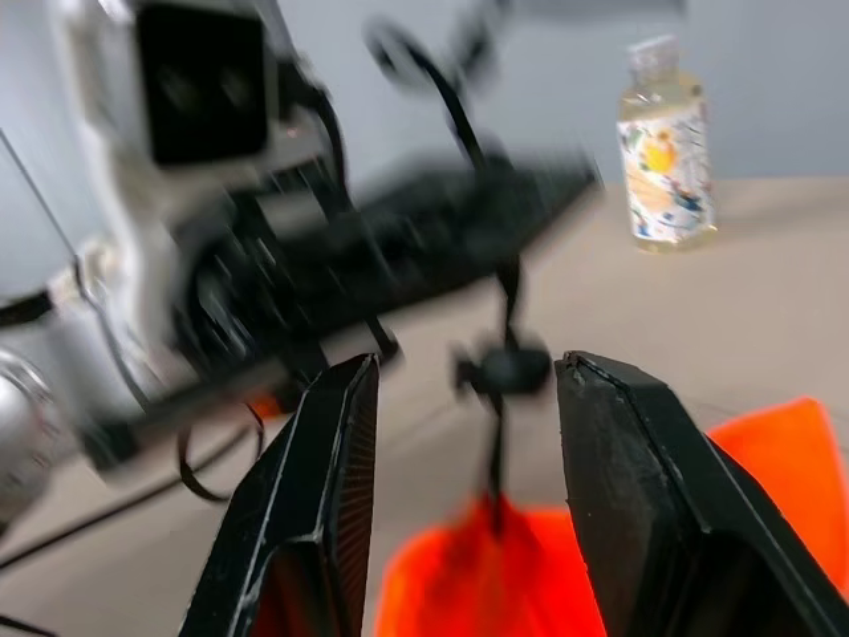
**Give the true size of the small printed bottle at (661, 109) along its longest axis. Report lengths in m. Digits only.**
0.170

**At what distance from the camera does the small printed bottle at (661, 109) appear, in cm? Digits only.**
41.3

